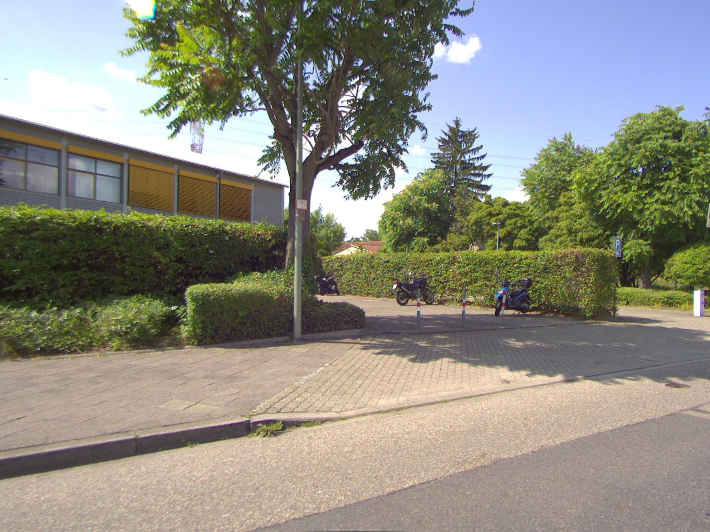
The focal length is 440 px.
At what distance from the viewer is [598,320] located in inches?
502

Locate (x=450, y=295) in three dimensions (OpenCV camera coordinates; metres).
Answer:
(4.37, 1.28, 20.04)

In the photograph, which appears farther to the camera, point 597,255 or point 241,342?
point 597,255

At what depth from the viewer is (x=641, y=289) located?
20.5 metres

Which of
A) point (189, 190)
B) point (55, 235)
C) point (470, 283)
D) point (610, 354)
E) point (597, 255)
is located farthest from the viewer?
point (189, 190)

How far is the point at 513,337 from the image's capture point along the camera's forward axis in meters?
9.51

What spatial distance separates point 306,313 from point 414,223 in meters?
25.1

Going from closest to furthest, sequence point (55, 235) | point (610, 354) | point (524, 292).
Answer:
point (610, 354) < point (55, 235) < point (524, 292)

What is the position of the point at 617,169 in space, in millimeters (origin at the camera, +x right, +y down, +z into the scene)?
(12987, -4589, 21542)

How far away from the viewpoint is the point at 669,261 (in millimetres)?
19518

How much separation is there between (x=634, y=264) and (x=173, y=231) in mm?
22805

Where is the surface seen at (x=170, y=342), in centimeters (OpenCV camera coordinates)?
(-320, 129, 758)

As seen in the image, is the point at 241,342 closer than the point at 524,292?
Yes

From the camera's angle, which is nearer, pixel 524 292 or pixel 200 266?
pixel 200 266

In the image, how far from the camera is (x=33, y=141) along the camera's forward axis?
18888 millimetres

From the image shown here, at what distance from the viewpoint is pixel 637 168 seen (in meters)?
23.1

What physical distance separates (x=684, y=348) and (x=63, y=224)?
511 inches

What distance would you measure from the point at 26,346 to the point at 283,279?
4.30 meters

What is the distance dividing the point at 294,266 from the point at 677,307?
53.4 ft

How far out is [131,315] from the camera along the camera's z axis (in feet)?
24.7

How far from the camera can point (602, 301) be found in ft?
45.9

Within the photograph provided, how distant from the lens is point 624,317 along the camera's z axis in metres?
13.5

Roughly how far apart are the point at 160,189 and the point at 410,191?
1754 cm
